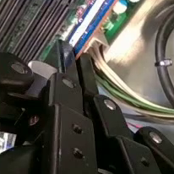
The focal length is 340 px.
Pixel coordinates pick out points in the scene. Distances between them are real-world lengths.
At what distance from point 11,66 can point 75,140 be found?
40mm

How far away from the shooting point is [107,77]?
168mm

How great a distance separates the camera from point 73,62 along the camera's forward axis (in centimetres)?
14.4

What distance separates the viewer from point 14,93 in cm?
10.9

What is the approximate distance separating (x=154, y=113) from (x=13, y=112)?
0.255 feet

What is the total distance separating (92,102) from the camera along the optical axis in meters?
0.127

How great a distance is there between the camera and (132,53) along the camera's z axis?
215 mm

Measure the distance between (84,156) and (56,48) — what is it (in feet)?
0.254

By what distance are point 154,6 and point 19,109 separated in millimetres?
122

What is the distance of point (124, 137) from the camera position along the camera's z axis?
0.362 ft

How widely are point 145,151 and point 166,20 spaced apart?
0.401 feet

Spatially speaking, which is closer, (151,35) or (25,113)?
(25,113)

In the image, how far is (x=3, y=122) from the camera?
0.351 ft

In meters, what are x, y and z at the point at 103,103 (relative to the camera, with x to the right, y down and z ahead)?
(0.006, 0.006, 0.130)

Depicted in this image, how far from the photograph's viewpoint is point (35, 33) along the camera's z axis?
0.186 meters

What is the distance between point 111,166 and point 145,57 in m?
0.129

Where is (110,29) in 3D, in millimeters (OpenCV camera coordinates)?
(13, -33, 195)

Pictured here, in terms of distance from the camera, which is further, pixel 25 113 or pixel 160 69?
pixel 160 69

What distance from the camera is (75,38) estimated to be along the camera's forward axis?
0.526 ft

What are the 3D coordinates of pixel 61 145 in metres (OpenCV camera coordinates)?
(-0.006, 0.014, 0.082)
